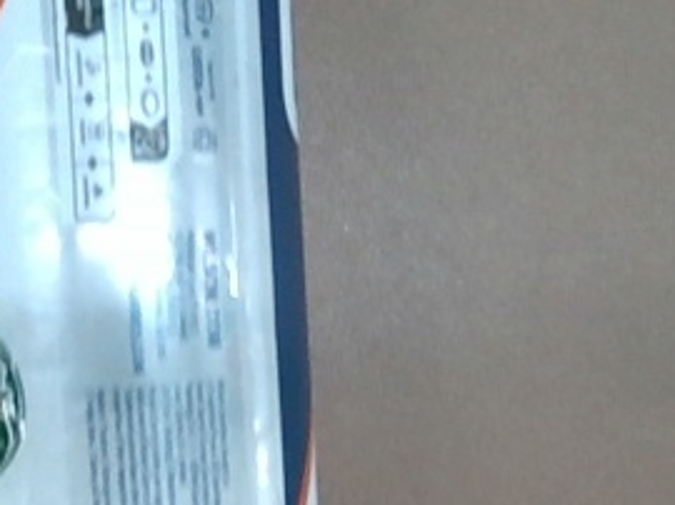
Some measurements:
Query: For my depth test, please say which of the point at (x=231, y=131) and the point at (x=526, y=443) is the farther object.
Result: the point at (x=526, y=443)
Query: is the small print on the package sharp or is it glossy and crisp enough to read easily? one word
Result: blurry
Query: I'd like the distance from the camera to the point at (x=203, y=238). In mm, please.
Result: 155 mm
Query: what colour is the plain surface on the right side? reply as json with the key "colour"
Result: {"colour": "brown"}
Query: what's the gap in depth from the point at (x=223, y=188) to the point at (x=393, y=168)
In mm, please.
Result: 84 mm
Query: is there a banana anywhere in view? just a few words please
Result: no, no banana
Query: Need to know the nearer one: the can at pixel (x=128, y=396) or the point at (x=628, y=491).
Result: the can at pixel (x=128, y=396)
